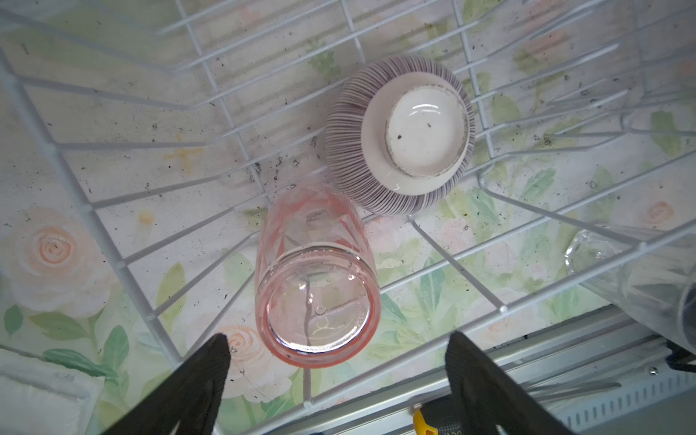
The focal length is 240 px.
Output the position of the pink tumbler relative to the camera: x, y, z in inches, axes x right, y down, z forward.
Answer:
(-0.4, 1.2, 4.4)
